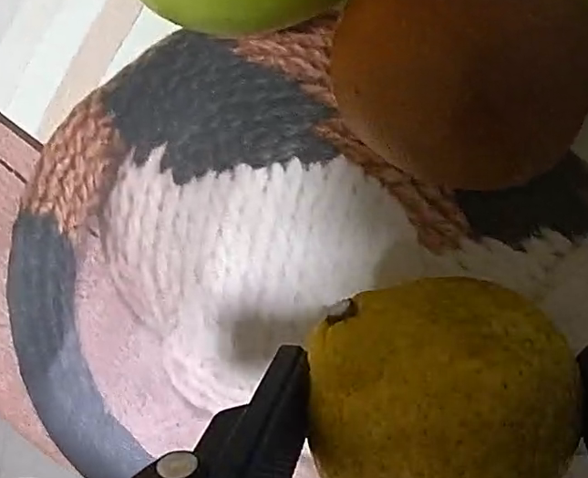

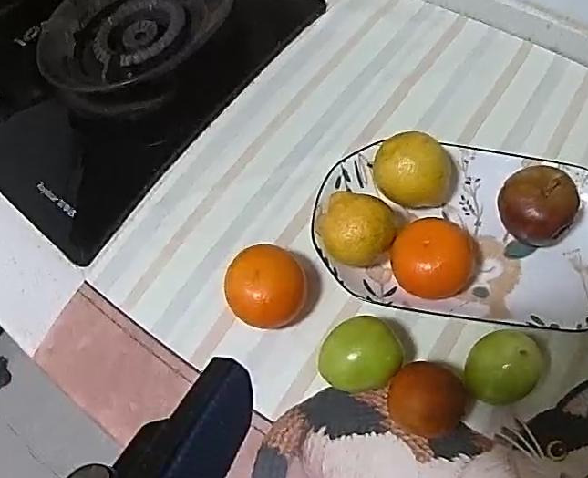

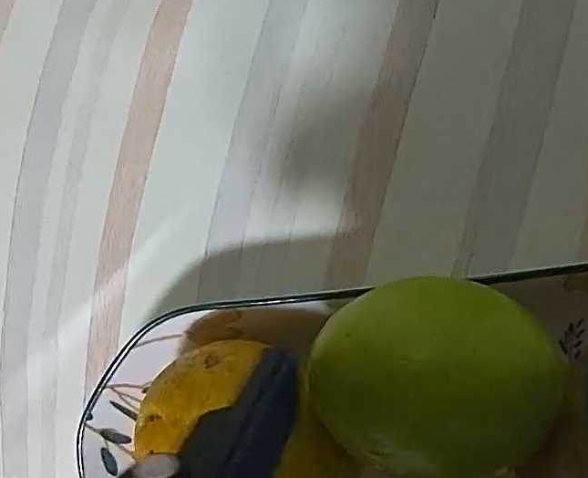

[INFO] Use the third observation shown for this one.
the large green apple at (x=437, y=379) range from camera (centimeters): 11
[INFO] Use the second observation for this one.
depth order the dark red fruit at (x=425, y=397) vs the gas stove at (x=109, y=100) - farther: gas stove
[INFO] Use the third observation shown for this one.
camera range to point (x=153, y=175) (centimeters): 19
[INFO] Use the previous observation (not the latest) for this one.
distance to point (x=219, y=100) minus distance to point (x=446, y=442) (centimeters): 19
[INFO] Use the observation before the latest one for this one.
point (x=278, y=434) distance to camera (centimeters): 41
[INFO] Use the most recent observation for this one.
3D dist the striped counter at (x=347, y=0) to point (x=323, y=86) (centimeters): 3
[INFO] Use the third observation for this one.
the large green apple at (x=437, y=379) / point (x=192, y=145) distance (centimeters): 12
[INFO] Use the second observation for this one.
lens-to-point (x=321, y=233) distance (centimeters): 43
